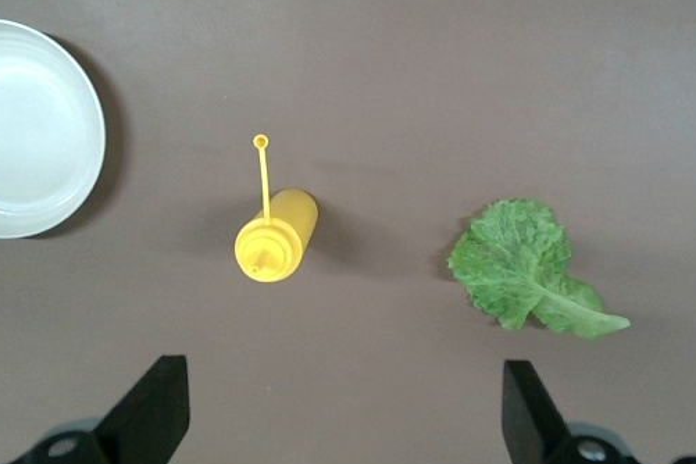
Looking from the camera, where would a wedge on the yellow squeeze bottle near (272, 242) stop it from drifting sideways into the lettuce, right or left?
right

Reading the scene right to left like a line of text, which comes first, the yellow squeeze bottle near (272, 242) or the lettuce?
the lettuce

